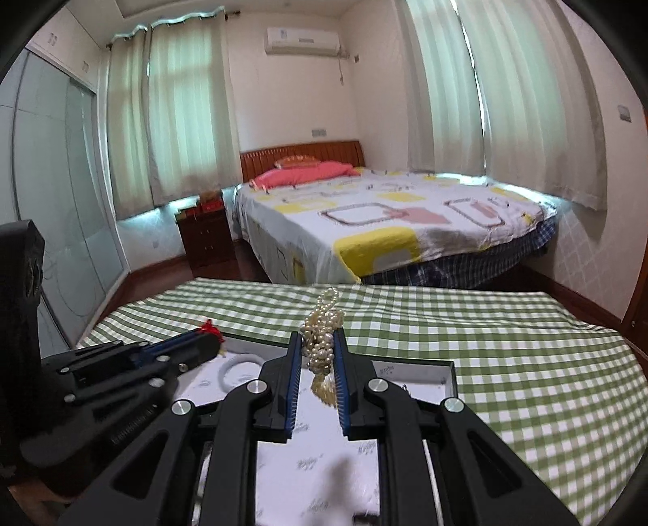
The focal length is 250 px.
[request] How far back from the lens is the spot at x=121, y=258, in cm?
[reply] Depth: 199.8 cm.
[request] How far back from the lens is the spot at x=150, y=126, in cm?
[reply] Depth: 157.6 cm.
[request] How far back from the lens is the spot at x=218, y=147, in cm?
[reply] Depth: 200.1 cm.
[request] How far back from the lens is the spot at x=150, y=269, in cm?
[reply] Depth: 219.0 cm.
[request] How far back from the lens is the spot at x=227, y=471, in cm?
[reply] Depth: 4.1 cm.
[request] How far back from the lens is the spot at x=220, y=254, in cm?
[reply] Depth: 213.4 cm.
